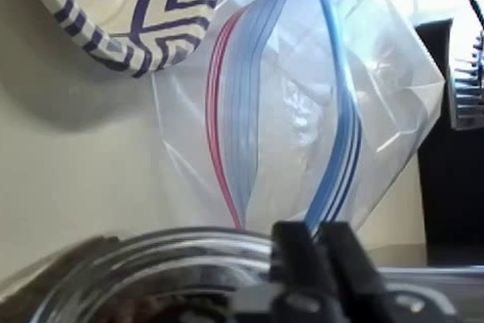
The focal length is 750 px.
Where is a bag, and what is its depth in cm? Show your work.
Pixel: (296, 104)
Edges: (211, 28), (398, 172)
Size in the image = √((398 − 211)² + (172 − 28)²) = 236 px
Physical size ≈ 12.2 cm
Depth = focal length × physical size / size in the image = 750 × 12.2 / 236 = 38.8 cm
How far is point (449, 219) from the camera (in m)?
0.767
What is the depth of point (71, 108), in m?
0.339
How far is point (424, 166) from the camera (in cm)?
78.1
